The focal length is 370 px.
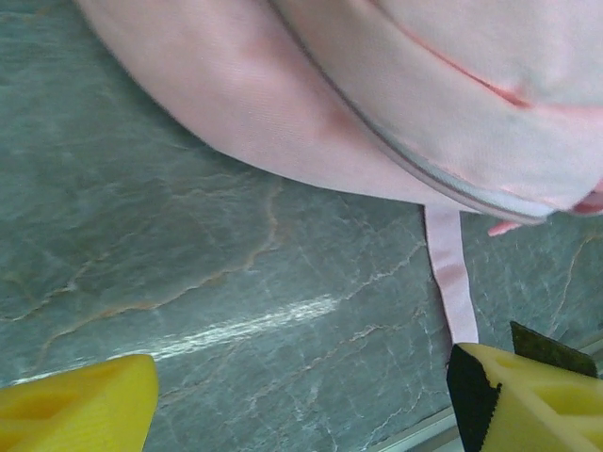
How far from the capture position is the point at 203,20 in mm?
101

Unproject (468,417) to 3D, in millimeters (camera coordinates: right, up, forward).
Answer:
(39, -43, 83)

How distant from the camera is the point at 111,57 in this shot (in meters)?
0.133

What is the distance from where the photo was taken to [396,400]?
0.685ft

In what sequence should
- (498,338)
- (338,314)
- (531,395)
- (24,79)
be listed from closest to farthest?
1. (531,395)
2. (24,79)
3. (338,314)
4. (498,338)

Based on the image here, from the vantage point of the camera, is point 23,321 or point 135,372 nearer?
point 135,372

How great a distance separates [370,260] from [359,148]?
0.263 feet

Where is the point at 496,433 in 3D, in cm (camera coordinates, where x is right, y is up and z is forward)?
(3.9, -4.1, 7.2)

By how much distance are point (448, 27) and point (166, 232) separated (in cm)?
11.9

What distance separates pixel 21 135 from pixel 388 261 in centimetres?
16.7

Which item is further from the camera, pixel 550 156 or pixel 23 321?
pixel 23 321

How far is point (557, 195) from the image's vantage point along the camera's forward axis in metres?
0.124

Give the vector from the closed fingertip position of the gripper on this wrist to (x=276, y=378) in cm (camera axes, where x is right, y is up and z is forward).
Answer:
(-1.1, -3.7, 8.1)

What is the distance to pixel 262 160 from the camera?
5.43 inches

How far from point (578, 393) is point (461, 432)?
1.17 inches

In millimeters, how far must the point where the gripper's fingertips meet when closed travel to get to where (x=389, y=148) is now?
63

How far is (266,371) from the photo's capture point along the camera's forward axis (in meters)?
0.172

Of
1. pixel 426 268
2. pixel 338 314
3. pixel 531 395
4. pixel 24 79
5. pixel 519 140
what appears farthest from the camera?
pixel 426 268

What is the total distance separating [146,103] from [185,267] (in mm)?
66

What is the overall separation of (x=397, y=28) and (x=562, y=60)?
0.106 feet

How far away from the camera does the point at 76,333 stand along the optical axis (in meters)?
0.137

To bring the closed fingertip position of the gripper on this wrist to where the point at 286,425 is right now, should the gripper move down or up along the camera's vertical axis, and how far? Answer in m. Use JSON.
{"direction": "down", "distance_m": 0.062}

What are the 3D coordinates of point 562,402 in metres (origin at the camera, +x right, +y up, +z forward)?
(0.051, -0.034, 0.070)

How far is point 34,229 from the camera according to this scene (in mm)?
128

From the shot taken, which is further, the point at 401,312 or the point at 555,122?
the point at 401,312

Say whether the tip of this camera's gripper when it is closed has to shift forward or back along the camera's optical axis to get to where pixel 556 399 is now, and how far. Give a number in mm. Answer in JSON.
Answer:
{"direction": "back", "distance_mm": 23}

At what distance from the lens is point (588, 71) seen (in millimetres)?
73
